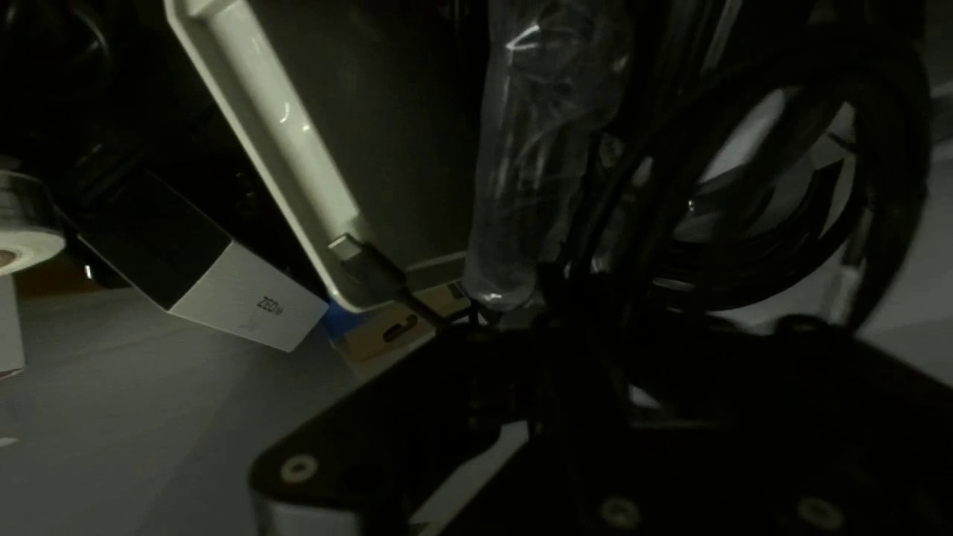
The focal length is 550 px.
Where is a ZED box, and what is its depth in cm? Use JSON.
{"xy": [249, 298], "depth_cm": 30.3}
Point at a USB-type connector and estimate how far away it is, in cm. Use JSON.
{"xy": [371, 269], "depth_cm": 16.7}
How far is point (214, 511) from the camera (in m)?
0.366
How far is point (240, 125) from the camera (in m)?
0.151
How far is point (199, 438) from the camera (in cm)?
37.0
